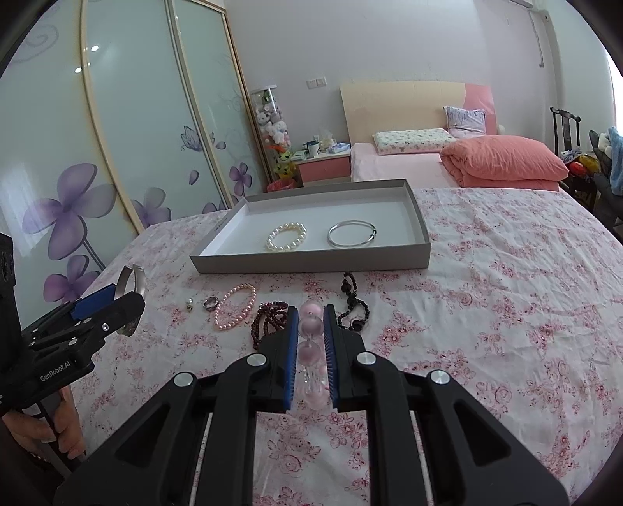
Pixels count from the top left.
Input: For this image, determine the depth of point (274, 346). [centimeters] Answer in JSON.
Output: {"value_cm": 8.2}
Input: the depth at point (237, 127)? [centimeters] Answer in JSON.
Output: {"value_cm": 182.2}
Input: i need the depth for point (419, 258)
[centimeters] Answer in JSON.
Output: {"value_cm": 24.6}
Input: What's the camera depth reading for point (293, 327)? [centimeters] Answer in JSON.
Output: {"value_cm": 9.4}
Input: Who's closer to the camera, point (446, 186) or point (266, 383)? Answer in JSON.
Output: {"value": "point (266, 383)"}
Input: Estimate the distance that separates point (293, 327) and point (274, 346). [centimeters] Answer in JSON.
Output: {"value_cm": 1.4}
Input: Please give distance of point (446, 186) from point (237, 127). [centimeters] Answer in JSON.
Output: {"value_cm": 170.4}
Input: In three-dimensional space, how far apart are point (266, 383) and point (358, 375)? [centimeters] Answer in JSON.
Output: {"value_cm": 2.9}
